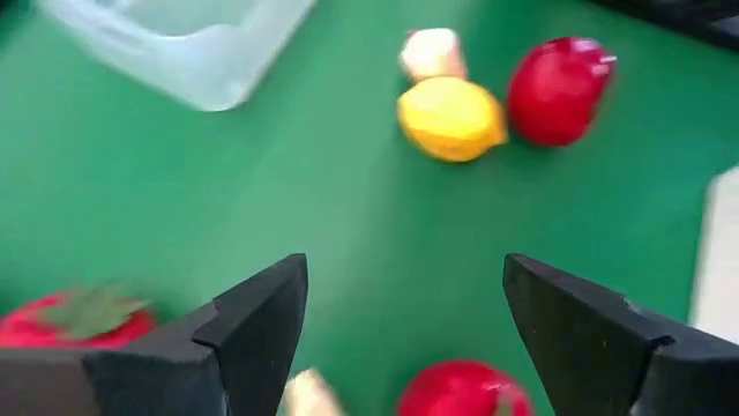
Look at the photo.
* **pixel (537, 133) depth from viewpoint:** 25 centimetres
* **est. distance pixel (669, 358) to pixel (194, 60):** 23 centimetres
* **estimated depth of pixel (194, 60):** 20 centimetres
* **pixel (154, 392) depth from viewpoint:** 4 centimetres
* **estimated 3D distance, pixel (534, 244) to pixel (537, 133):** 8 centimetres
